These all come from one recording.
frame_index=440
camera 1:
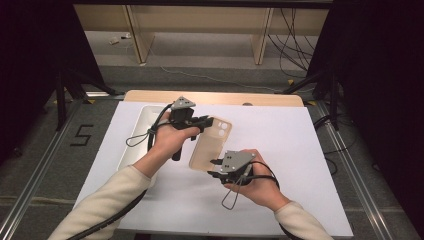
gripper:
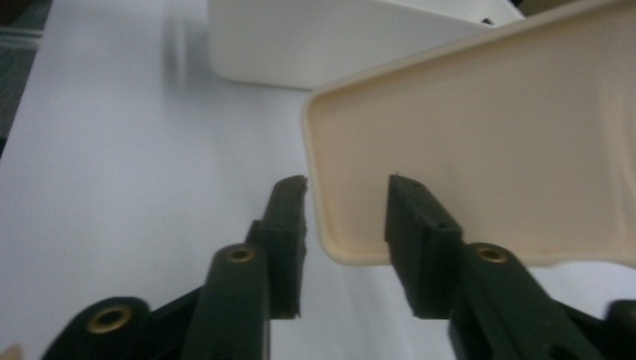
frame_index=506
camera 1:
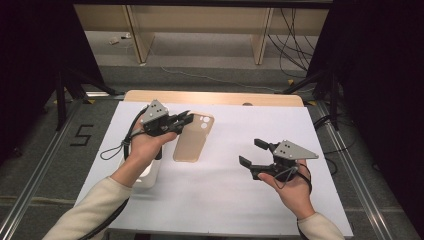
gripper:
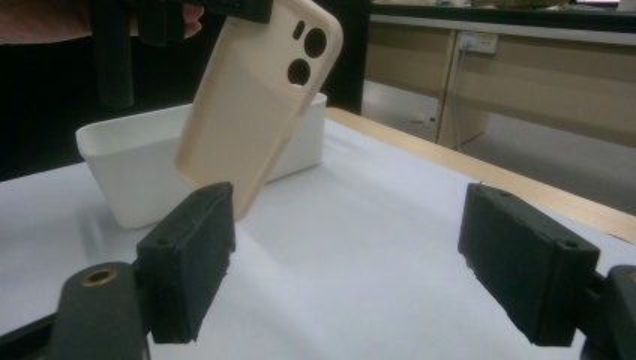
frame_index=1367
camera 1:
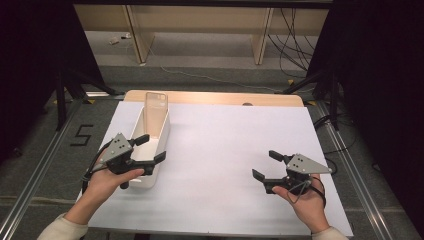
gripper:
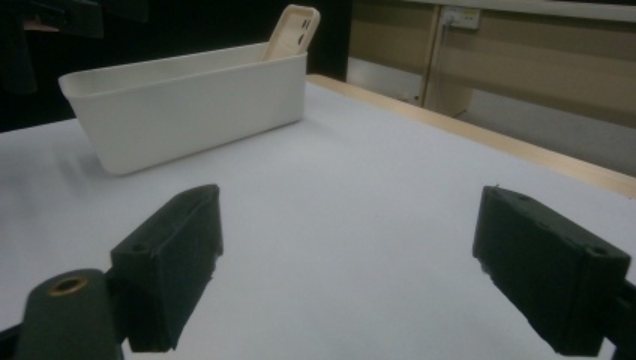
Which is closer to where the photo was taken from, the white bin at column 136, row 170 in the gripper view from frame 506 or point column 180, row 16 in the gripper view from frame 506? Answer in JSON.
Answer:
{"estimate": "point column 180, row 16 in the gripper view from frame 506"}
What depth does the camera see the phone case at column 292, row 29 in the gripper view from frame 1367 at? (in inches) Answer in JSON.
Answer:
{"estimate_in": 18.3}
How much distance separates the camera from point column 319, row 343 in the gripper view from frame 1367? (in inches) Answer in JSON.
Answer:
{"estimate_in": 7.9}
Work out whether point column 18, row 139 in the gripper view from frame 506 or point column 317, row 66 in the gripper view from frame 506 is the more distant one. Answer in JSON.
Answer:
{"estimate": "point column 18, row 139 in the gripper view from frame 506"}
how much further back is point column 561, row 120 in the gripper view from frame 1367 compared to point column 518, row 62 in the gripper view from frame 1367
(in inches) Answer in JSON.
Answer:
{"estimate_in": 26.2}
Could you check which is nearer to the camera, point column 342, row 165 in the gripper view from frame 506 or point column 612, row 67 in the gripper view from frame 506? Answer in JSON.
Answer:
{"estimate": "point column 342, row 165 in the gripper view from frame 506"}
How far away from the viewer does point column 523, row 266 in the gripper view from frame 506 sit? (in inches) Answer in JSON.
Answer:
{"estimate_in": 2.7}
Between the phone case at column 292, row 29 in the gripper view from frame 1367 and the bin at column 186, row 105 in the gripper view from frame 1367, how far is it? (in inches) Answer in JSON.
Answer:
{"estimate_in": 7.9}
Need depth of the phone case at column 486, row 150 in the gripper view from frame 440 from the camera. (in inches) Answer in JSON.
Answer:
{"estimate_in": 4.7}
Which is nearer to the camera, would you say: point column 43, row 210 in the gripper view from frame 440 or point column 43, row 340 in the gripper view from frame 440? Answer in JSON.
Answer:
{"estimate": "point column 43, row 340 in the gripper view from frame 440"}
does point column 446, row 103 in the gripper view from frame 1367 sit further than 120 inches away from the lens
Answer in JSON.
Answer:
{"estimate": false}
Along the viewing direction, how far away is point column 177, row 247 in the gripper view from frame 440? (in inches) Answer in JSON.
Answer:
{"estimate_in": 7.4}
